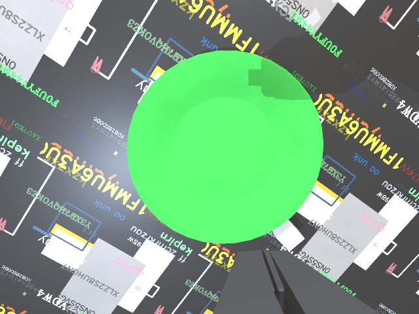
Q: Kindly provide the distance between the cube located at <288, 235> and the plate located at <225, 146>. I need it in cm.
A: 13.3 cm
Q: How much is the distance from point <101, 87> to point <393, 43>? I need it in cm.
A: 33.8 cm
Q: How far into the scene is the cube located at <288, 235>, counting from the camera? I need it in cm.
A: 32.1 cm
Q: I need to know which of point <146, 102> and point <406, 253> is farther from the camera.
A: point <406, 253>
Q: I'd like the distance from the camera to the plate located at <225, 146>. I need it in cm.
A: 31.5 cm
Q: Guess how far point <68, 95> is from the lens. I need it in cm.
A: 29.9 cm
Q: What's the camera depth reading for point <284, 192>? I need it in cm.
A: 32.1 cm
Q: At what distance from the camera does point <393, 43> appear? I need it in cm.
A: 30.2 cm
